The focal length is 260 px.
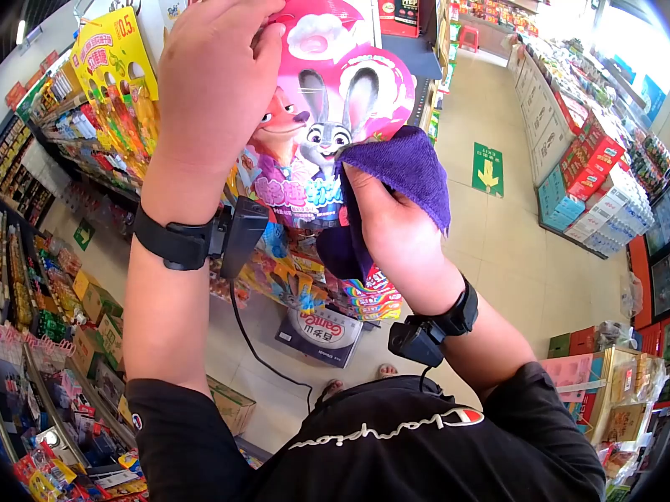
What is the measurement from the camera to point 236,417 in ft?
3.50

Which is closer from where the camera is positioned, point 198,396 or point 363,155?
point 363,155

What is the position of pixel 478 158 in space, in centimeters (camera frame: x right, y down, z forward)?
(122.1, -77.0, 182.5)

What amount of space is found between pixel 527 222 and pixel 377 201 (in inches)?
78.81

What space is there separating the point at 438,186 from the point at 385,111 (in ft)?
0.22

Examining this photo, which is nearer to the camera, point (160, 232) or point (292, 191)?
point (160, 232)

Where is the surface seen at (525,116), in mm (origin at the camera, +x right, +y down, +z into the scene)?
(2103, -1446, 1948)

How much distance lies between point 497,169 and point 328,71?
86.23 inches

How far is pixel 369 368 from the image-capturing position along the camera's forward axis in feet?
4.20

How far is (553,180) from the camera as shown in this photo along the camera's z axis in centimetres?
140.2

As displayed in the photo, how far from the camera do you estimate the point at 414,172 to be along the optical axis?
16.9 centimetres

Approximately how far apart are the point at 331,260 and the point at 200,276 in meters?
0.16

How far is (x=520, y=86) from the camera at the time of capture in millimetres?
2121

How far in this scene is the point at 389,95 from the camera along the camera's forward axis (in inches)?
6.13

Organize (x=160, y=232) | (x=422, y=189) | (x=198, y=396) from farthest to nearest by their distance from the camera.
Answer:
(x=198, y=396), (x=422, y=189), (x=160, y=232)

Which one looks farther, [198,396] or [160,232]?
[198,396]

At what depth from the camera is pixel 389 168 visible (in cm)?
17.5

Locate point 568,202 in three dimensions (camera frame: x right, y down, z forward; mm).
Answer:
(1683, -322, 1238)

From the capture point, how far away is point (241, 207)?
0.19 m

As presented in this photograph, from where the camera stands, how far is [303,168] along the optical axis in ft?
0.65

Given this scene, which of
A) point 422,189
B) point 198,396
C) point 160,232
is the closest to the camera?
point 160,232

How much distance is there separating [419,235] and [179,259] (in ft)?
0.56

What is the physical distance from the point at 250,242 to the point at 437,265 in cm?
15.1
